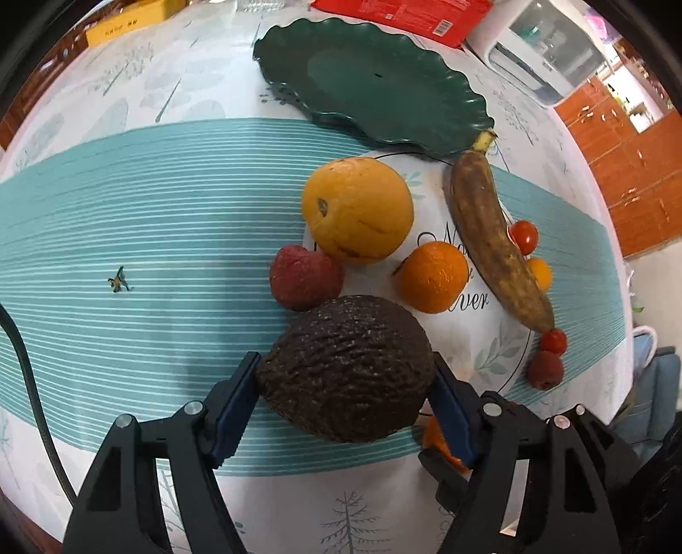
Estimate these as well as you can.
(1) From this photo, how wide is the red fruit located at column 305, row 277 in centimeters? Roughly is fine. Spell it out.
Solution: Three centimetres.
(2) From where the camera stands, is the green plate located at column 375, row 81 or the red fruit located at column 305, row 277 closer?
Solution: The red fruit.
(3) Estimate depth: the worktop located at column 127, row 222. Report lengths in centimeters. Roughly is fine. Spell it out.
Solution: Twelve centimetres.
